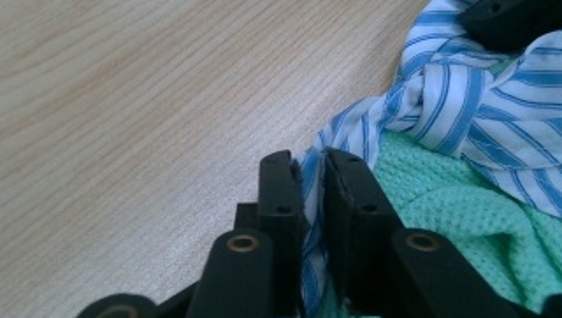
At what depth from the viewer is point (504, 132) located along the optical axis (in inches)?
3.76

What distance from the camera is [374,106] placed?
0.098 meters

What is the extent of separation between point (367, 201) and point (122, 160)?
7.5cm

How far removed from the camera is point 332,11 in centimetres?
14.0

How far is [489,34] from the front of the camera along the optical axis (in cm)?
11.0

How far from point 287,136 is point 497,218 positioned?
0.062 m

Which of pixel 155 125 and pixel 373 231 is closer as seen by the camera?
pixel 373 231

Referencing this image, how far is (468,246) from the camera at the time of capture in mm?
95

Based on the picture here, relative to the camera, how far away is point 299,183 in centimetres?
9.1

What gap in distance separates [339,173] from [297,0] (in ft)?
0.271

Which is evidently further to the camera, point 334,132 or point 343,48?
point 343,48

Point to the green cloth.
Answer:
(459,241)

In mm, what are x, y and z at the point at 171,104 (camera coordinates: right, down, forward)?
(-35, -17, 120)

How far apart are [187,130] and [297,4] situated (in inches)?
2.47

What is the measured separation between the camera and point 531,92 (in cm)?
9.7

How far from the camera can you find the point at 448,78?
98 mm

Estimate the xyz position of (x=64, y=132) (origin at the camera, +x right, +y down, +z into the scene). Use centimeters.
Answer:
(-6.6, -0.8, 11.3)
